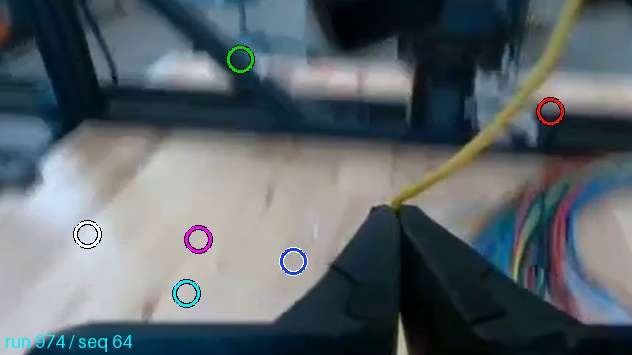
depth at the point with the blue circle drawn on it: 33.1 centimetres.
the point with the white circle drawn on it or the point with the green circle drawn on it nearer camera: The point with the white circle drawn on it.
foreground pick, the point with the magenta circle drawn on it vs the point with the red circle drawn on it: The point with the magenta circle drawn on it.
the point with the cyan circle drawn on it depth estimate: 31.4 centimetres.
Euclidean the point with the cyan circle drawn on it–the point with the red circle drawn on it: 35.0 centimetres.
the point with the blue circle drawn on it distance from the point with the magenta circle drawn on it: 7.5 centimetres.
